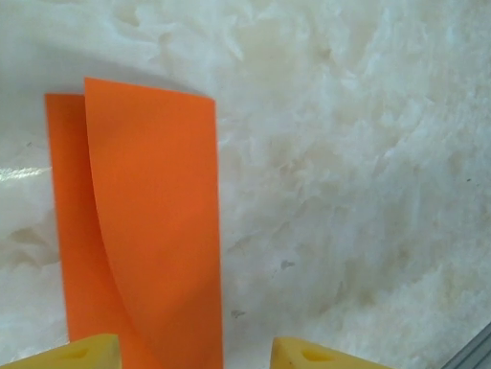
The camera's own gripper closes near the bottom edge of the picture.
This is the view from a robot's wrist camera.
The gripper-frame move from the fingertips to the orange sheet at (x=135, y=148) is 32 millimeters to the left, 18 millimeters up and 119 millimeters forward.
